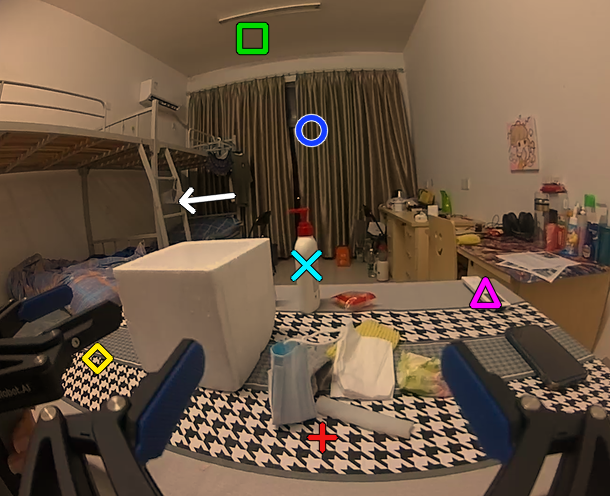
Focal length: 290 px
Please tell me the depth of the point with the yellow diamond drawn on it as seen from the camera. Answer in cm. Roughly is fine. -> That's 38 centimeters.
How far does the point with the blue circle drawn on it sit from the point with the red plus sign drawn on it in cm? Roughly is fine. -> That's roughly 402 centimeters.
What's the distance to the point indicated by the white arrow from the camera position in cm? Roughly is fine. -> Approximately 217 centimeters.
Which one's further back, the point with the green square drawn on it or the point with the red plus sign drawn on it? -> Farther: the point with the green square drawn on it
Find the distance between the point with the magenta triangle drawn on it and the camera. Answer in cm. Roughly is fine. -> The depth is 52 centimeters.
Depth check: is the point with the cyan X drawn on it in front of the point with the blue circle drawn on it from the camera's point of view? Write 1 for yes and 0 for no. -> 1
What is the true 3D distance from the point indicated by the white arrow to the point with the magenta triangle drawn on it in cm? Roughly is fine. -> About 222 centimeters apart.
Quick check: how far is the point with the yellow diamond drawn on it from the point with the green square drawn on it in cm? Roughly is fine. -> Just about 403 centimeters.
